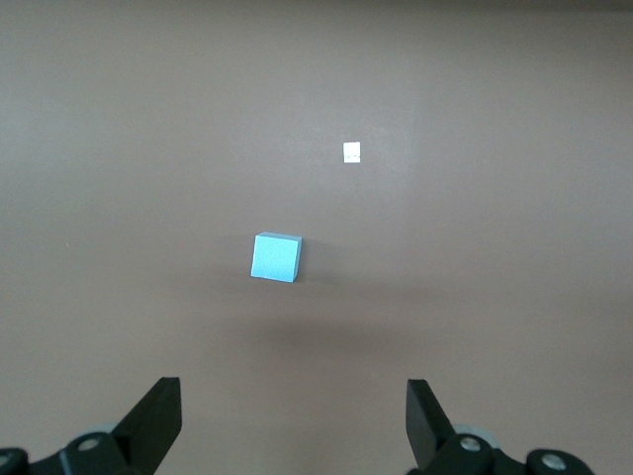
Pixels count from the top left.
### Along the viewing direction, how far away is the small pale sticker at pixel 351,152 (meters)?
~0.573 meters

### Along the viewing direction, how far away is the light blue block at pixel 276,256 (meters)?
~0.536 meters

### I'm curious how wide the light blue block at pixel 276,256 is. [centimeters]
~6.6 centimeters

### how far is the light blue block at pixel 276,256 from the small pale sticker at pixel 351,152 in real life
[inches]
~7.5 inches

